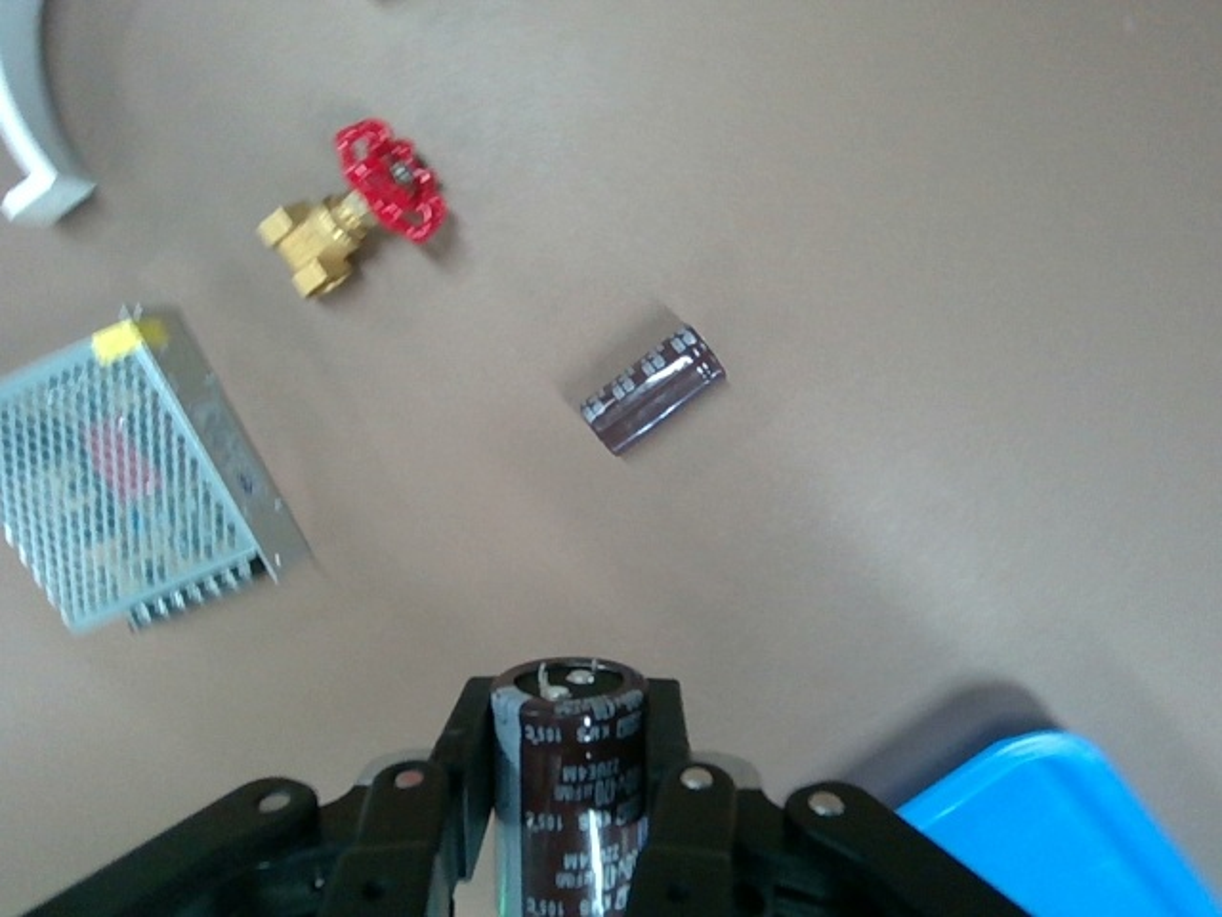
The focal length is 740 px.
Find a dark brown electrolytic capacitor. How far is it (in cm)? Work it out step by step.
Position in the image: (680, 367)
Edge pixels: (596, 431), (708, 348)
Size in the image = √((708 − 596)² + (431 − 348)²) = 139 px
True size ≈ 6.0 cm
Distance = focal length × true size ÷ size in the image = 740 × 6.0 ÷ 139 = 31.9 cm
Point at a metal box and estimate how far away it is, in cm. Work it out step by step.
Position in the image: (142, 507)
Edge pixels: (55, 355), (193, 607)
Size in the image = √((193 − 55)² + (607 − 355)²) = 287 px
True size ≈ 12.5 cm
Distance = focal length × true size ÷ size in the image = 740 × 12.5 ÷ 287 = 32.2 cm
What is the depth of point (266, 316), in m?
0.337
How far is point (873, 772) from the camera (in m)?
0.397
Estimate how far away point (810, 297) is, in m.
0.337
